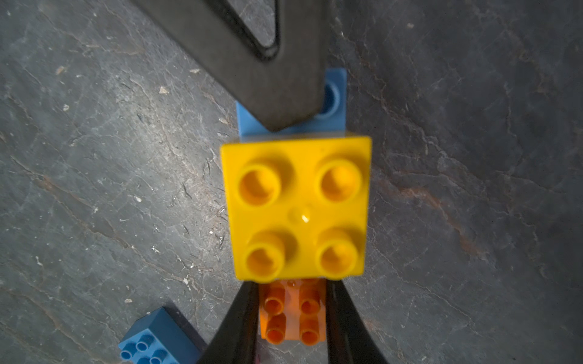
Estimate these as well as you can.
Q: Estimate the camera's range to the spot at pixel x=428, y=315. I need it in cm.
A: 17.1 cm
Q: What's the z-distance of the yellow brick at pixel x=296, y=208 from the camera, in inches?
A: 1.8 in
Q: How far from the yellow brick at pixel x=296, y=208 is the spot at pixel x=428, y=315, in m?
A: 0.200 m
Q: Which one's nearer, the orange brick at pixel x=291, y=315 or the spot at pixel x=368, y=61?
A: the orange brick at pixel x=291, y=315
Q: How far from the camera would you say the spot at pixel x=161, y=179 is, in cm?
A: 14.6 cm
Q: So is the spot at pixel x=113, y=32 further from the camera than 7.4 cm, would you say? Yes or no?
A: yes
